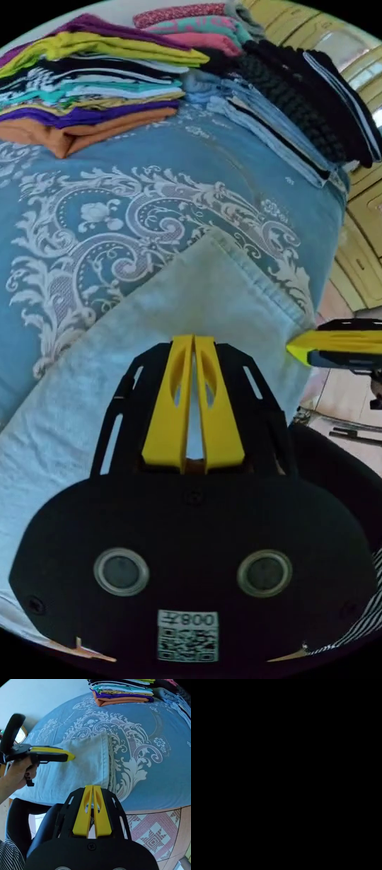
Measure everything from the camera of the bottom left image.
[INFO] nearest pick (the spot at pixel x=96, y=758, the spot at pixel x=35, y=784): the spot at pixel x=96, y=758
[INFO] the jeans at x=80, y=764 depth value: 378mm
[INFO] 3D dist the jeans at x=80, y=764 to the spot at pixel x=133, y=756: 251mm
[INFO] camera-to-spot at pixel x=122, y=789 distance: 279mm
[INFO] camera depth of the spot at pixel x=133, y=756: 310mm
